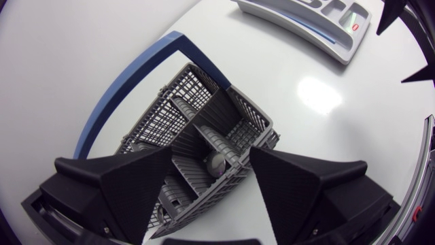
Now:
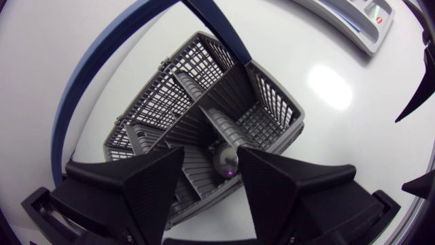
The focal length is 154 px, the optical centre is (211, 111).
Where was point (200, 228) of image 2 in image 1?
[200, 233]
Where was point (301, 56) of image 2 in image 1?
[279, 74]
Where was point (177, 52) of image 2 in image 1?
[173, 80]
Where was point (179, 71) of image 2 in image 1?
[175, 96]
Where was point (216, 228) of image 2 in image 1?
[215, 232]
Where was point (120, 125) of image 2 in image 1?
[126, 143]
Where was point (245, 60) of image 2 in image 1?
[225, 86]
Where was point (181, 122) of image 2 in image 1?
[179, 137]
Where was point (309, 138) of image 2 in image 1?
[290, 144]
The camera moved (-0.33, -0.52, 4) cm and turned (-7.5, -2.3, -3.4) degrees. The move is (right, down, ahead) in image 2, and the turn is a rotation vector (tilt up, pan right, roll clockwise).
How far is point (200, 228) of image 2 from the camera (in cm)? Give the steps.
Same point in image 1: (200, 233)
Lens distortion: too large to triangulate
Depth by eye ≈ 21.0 cm
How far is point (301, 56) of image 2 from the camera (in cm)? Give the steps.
Same point in image 1: (279, 74)
Lens distortion: too large to triangulate
Depth by eye ≈ 21.9 cm
